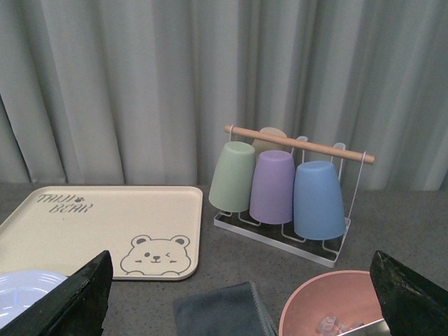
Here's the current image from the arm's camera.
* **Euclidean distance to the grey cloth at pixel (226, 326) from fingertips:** 35 cm
